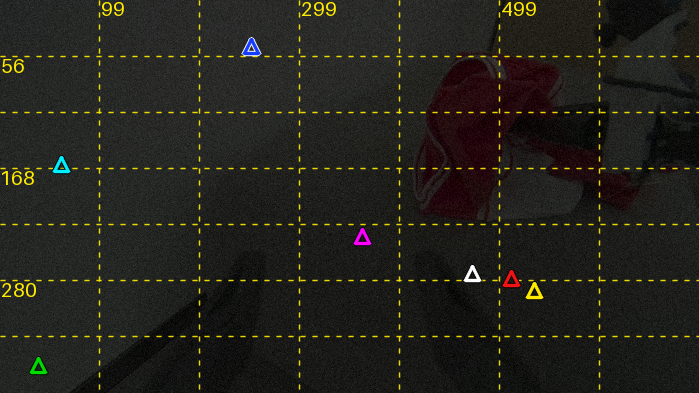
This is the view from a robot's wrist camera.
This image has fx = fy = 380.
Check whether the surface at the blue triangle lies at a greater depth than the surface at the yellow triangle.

Yes.

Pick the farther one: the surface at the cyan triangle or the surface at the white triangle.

The surface at the cyan triangle.

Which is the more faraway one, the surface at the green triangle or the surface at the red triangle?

The surface at the green triangle.

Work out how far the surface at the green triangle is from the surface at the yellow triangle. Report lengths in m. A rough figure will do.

0.55 m.

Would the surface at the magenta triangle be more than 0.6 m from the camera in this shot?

No.

